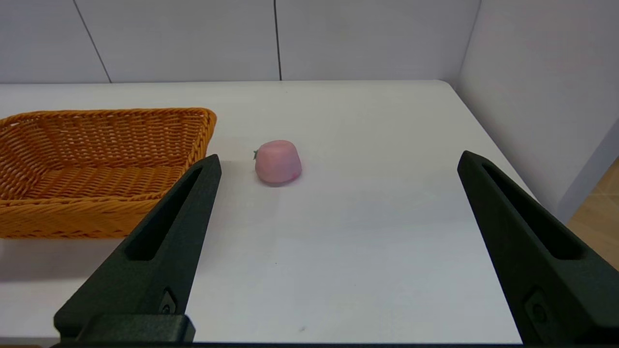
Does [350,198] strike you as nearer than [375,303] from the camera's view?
No

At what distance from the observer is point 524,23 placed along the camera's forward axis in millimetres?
464

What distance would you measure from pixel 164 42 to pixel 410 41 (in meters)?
0.525

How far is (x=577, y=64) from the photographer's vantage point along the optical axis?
0.379m

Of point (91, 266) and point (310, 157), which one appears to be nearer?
point (91, 266)

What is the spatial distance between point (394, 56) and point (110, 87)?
652 millimetres

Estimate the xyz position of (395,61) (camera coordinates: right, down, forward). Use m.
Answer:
(0.248, -0.268, 0.661)

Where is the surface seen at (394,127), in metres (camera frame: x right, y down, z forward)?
(0.198, -0.100, 0.542)

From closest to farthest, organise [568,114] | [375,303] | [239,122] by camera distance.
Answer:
[375,303] < [568,114] < [239,122]

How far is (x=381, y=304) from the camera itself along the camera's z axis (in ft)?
1.006

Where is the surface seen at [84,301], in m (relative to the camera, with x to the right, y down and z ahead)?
(-0.044, 0.026, 0.067)

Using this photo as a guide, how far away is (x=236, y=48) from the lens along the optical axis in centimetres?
66.3

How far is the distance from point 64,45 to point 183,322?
0.847 meters

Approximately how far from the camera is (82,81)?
732 mm

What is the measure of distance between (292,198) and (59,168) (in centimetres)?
38.3

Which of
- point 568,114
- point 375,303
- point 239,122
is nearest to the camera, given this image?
point 375,303

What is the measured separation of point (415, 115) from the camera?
57.7cm

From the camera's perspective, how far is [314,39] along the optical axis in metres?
0.642

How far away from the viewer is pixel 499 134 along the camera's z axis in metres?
0.535

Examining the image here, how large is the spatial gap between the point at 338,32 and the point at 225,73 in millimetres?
261

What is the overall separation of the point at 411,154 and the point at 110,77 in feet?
2.262

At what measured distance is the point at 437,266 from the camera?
33.5 centimetres

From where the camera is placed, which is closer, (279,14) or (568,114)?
(568,114)
